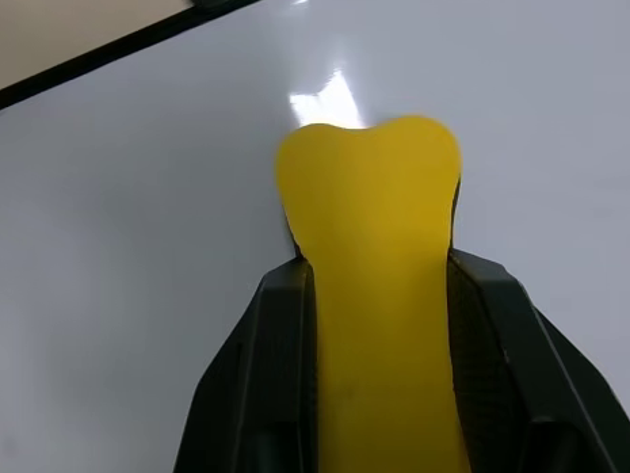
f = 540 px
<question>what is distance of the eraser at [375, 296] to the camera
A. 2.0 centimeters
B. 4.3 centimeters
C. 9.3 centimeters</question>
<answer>C. 9.3 centimeters</answer>
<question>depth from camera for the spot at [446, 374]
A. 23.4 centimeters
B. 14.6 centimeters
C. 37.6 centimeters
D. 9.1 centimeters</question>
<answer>D. 9.1 centimeters</answer>
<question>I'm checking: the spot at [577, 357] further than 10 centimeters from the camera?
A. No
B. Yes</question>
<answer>A. No</answer>
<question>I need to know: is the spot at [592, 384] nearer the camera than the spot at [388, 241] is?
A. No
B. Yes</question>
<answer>B. Yes</answer>
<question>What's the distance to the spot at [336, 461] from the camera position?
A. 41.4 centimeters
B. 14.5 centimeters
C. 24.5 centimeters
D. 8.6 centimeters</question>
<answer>D. 8.6 centimeters</answer>
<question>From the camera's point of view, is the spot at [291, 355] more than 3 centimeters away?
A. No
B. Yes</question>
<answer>B. Yes</answer>
